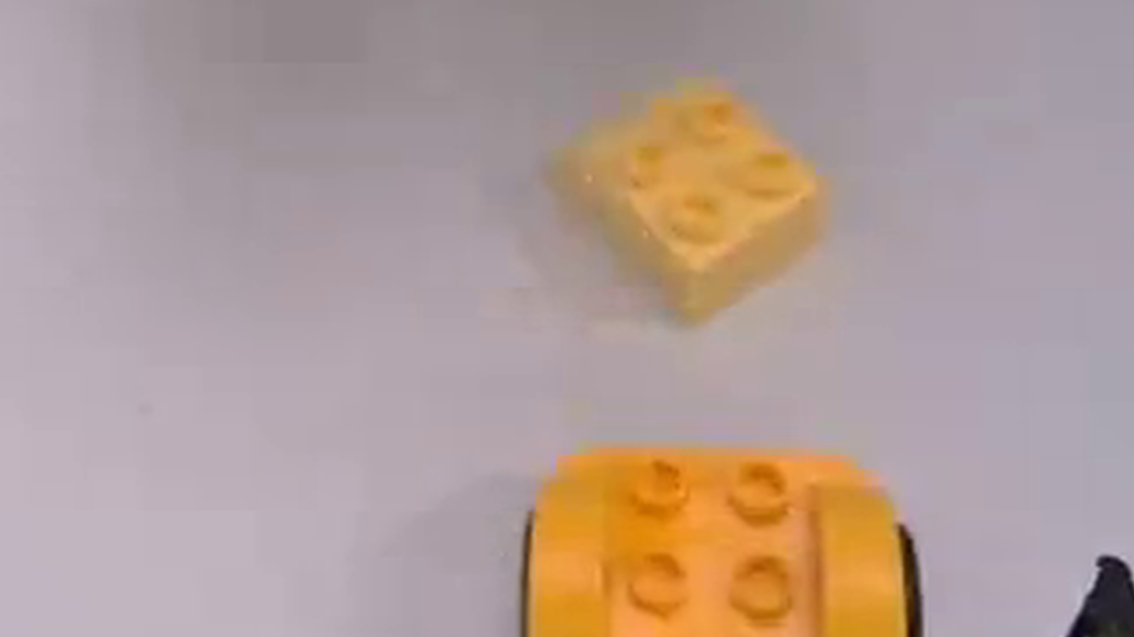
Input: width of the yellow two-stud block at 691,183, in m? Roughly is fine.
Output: 0.04 m
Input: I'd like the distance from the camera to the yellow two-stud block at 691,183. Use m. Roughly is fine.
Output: 0.26 m
